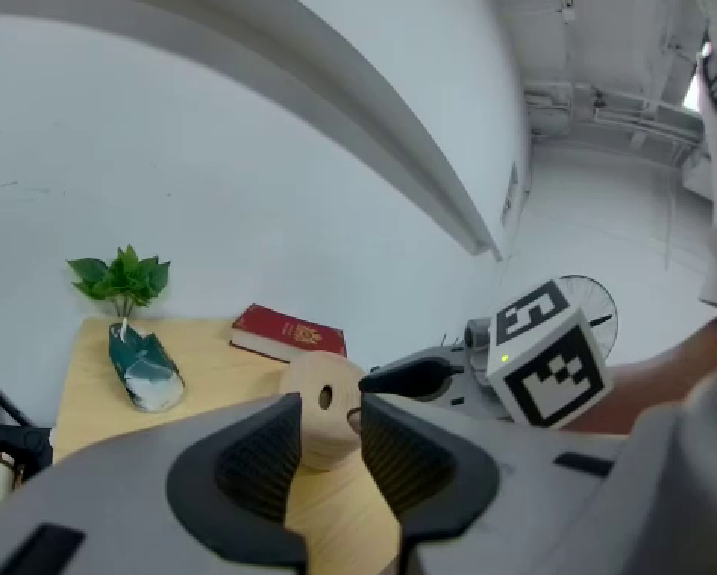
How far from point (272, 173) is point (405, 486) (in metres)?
0.642

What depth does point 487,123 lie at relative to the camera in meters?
1.058

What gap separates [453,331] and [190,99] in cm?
263.2

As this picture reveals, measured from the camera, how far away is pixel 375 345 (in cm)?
124.2

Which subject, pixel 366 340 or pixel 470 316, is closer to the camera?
pixel 366 340

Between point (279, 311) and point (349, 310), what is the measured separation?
338 millimetres

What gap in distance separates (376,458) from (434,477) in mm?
40

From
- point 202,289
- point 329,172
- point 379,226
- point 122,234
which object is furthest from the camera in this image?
point 379,226

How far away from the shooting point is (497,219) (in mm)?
1704

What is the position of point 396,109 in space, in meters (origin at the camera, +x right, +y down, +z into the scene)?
(0.132, -0.556, 0.611)

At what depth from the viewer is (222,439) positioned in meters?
0.063

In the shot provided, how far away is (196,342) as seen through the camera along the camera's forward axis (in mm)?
427

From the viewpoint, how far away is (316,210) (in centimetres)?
67.3

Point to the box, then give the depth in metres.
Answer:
(320, 410), 0.316 metres

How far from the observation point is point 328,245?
75.9cm

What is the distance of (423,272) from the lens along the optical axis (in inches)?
53.27

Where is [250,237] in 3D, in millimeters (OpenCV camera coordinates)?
(-283, -133, 554)

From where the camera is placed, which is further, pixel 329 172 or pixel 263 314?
pixel 329 172
